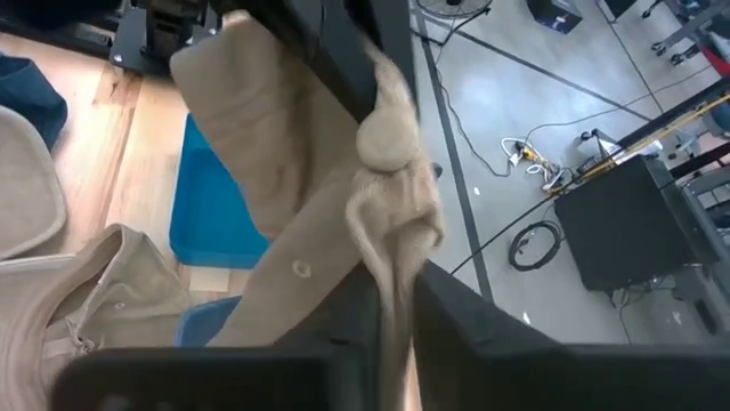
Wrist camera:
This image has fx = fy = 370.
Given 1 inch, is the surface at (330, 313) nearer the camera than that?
nope
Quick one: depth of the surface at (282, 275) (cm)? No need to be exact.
14 centimetres
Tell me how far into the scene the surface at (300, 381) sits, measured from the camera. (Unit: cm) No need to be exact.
4 centimetres
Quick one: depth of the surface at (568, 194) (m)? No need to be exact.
2.33 metres
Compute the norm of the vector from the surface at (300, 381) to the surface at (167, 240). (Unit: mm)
457 millimetres
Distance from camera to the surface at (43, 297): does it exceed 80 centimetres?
nope
